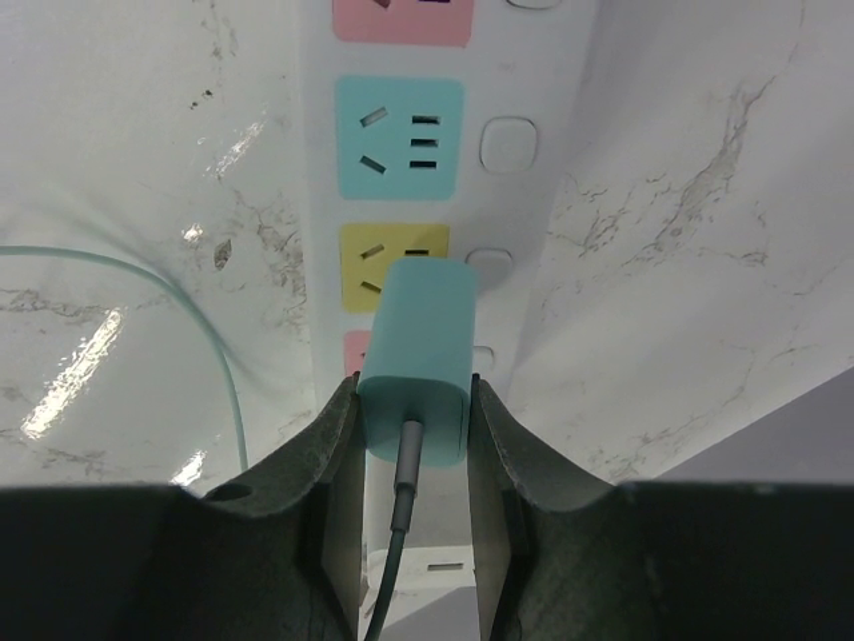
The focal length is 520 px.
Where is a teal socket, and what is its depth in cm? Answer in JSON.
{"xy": [398, 138], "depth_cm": 14.4}
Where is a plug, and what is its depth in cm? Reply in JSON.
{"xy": [420, 353], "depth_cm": 13.3}
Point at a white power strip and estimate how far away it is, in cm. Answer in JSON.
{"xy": [534, 200], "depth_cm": 16.0}
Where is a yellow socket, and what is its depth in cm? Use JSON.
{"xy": [380, 246], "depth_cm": 16.4}
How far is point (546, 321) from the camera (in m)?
0.230
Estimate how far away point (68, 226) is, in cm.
17.9
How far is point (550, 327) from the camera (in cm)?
23.3
